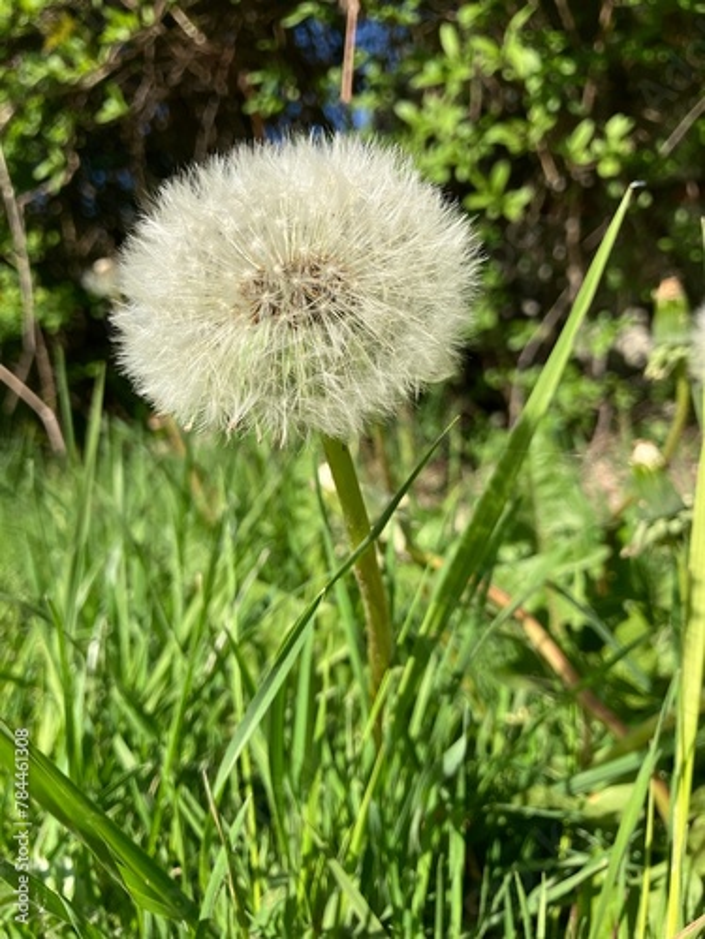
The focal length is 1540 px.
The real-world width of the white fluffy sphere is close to 2 inches.
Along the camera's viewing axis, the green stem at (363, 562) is 8 inches out.
